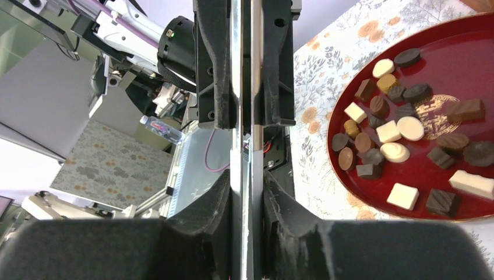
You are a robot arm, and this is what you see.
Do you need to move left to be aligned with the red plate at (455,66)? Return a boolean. false
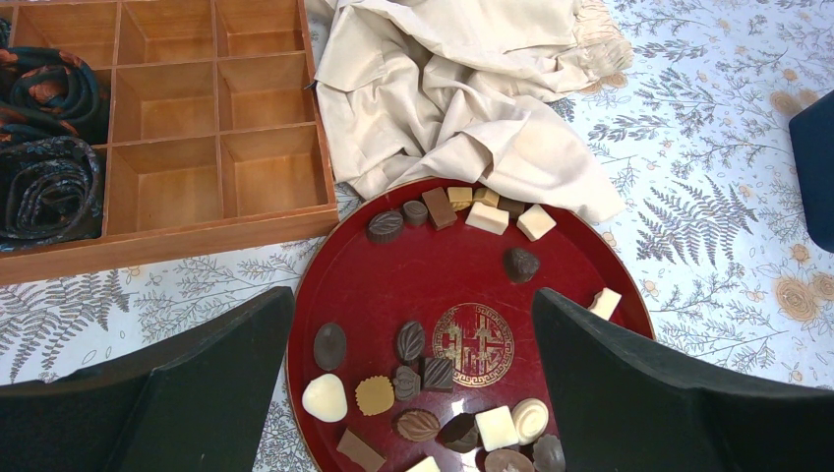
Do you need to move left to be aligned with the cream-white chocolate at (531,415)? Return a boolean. false
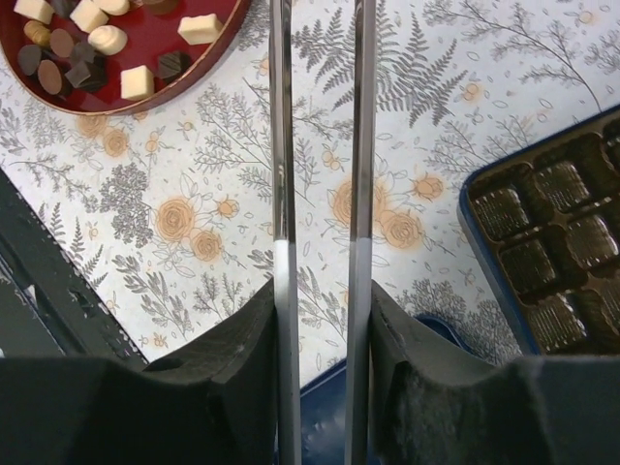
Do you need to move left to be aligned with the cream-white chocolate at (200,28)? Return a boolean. true
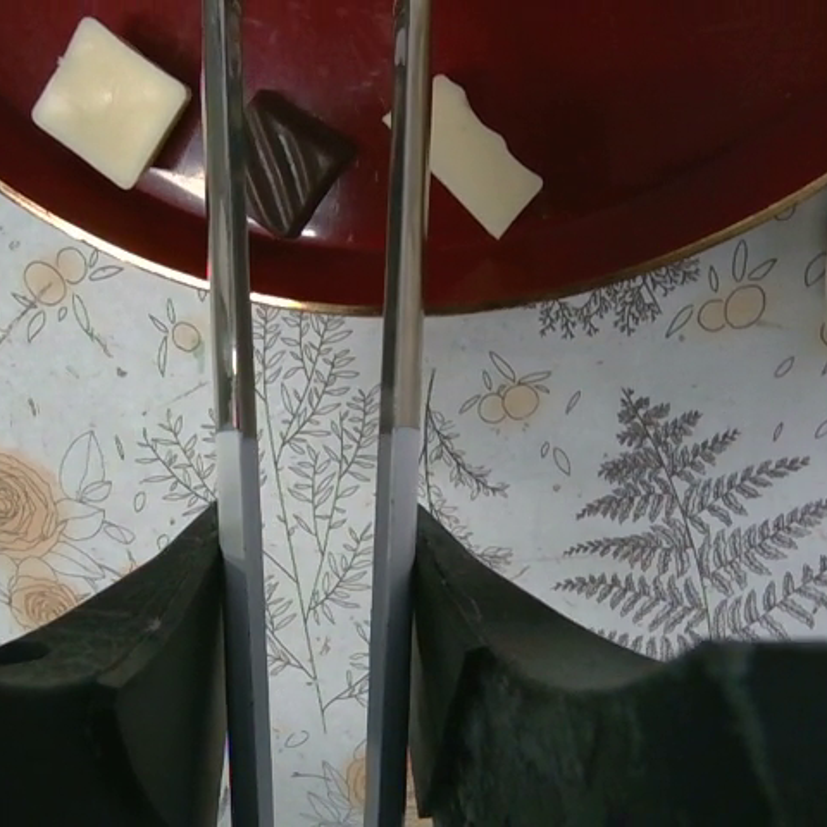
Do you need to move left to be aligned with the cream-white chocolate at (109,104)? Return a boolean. true
